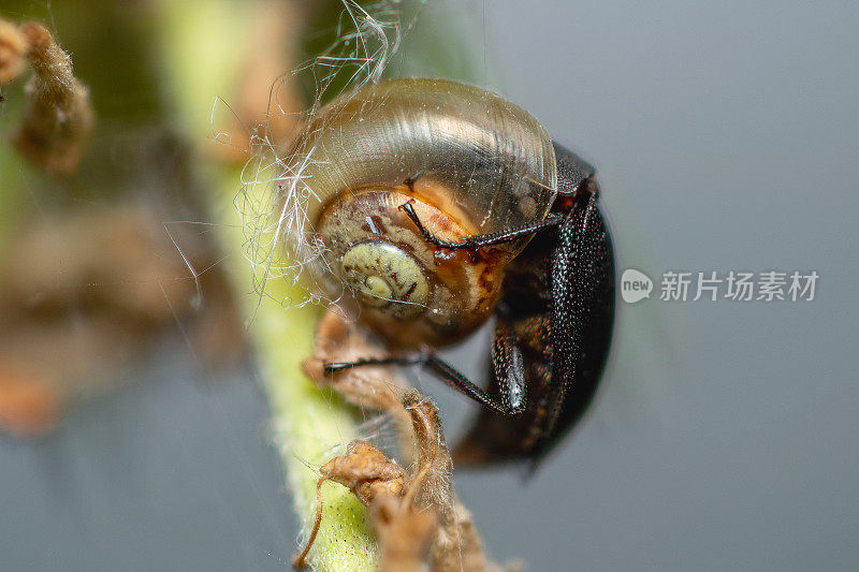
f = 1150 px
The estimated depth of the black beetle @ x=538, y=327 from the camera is 4 cm.
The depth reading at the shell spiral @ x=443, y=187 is 4 cm.
